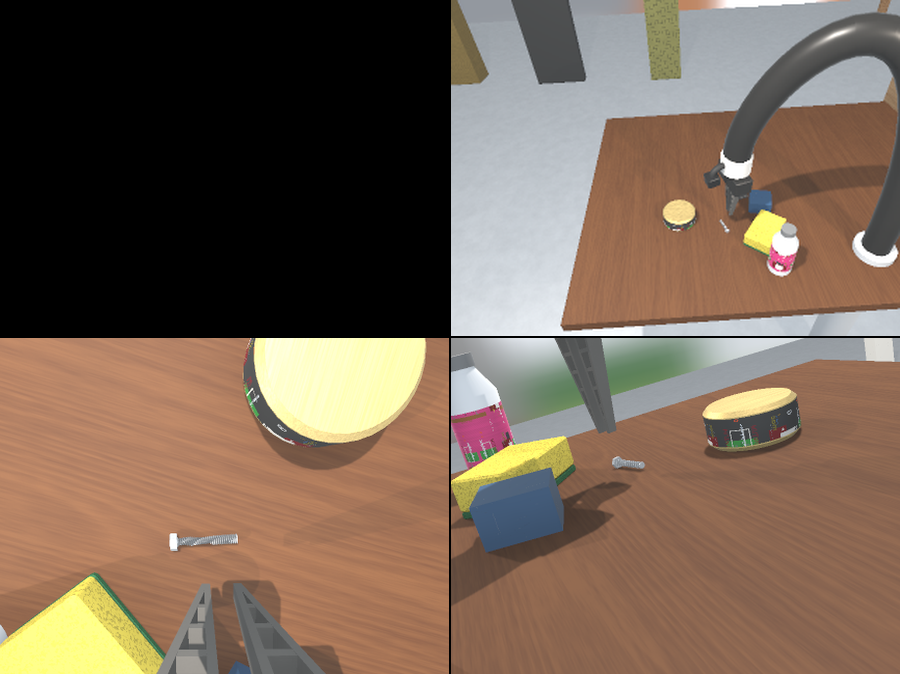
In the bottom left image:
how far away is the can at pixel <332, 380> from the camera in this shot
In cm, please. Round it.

14 cm

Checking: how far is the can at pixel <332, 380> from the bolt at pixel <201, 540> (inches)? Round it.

4 in

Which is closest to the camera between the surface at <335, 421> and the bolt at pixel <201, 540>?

the surface at <335, 421>

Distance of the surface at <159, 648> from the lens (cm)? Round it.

18 cm

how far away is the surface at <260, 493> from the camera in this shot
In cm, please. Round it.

18 cm

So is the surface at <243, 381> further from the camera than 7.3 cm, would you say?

yes

